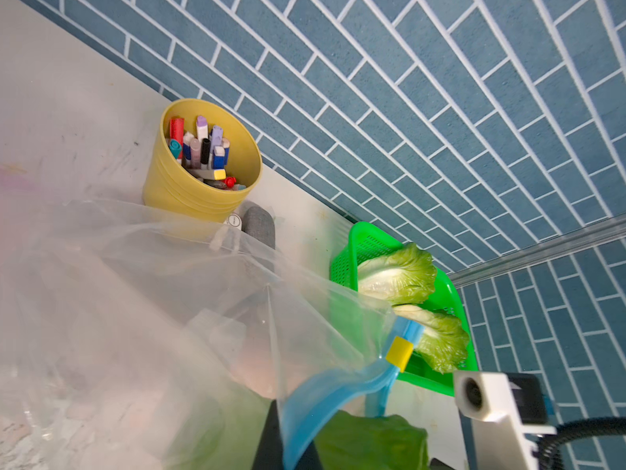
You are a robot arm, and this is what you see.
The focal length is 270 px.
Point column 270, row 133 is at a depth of 0.530 m.
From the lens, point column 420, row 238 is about 0.759 m away.
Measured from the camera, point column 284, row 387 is 0.099 m away.
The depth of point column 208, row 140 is 0.328 m.
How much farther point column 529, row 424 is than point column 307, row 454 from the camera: 0.130 m.
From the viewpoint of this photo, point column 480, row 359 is 0.740 m away.
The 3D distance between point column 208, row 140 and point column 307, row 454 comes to 0.336 m.
